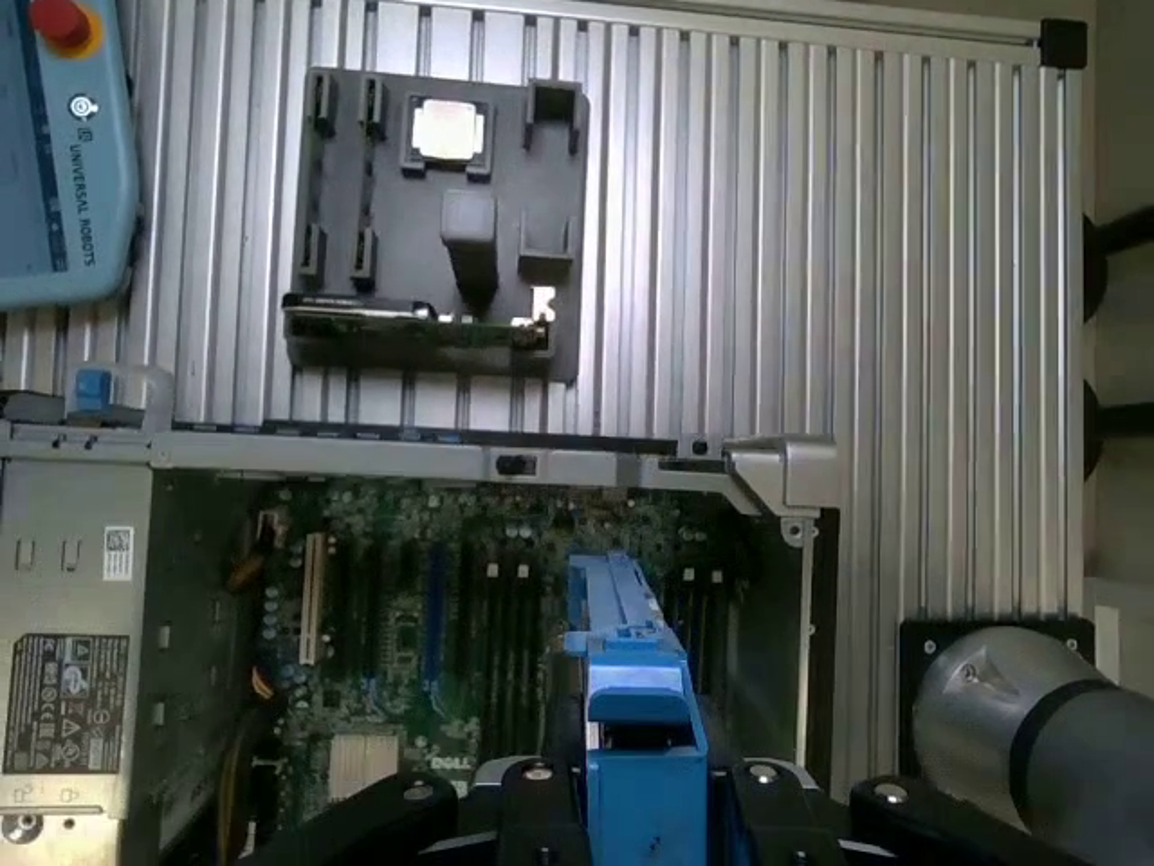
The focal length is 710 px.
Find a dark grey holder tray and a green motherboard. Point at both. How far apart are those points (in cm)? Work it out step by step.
Dark grey holder tray: at (442, 217), depth: about 37.9 cm
Green motherboard: at (451, 614), depth: about 49.2 cm
Offset across the image: about 24.0 cm
Depth offset = 49.2 - 37.9 = 11.3 cm
Total distance = sqrt(offset across the image^2 + depth offset^2) = sqrt(24.0^2 + 11.3^2) = 26.5 cm
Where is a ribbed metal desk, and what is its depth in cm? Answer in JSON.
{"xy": [866, 271], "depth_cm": 55.1}
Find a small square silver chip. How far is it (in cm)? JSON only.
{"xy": [448, 130], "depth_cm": 50.2}
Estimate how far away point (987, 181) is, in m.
0.570
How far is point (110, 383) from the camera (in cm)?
35.3
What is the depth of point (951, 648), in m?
0.541
